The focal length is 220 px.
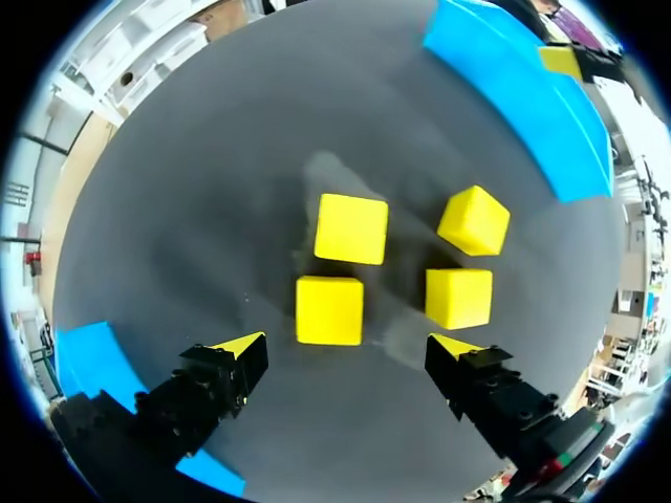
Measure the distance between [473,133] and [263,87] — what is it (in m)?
0.17

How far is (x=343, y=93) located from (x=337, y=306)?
148 millimetres

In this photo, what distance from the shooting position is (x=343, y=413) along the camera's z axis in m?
0.13

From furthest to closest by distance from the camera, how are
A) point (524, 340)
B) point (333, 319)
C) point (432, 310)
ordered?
point (524, 340)
point (432, 310)
point (333, 319)

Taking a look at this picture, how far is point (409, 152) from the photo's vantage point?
0.14 meters

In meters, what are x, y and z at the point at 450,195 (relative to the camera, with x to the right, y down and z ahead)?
(0.072, -0.042, 0.137)

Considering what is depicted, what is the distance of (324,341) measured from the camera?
99mm

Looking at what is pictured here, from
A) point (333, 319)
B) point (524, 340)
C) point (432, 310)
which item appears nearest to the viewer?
point (333, 319)

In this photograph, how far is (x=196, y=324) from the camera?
0.12 meters

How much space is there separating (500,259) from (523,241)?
35 mm

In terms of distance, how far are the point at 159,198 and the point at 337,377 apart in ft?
0.60

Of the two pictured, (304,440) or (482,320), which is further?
(304,440)

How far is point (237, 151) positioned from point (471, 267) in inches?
7.10

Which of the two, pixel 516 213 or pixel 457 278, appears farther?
pixel 516 213

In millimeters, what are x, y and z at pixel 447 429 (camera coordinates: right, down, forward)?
(89, 152, 134)

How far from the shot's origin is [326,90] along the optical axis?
0.13m

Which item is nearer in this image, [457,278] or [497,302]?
[457,278]

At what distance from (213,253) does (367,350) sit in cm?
11.6

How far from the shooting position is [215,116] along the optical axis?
123 millimetres

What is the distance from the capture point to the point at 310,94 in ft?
0.43

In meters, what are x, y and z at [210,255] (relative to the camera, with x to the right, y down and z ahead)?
(-0.087, -0.001, 0.123)

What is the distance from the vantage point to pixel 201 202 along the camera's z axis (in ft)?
0.40

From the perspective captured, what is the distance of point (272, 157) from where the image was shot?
0.13m
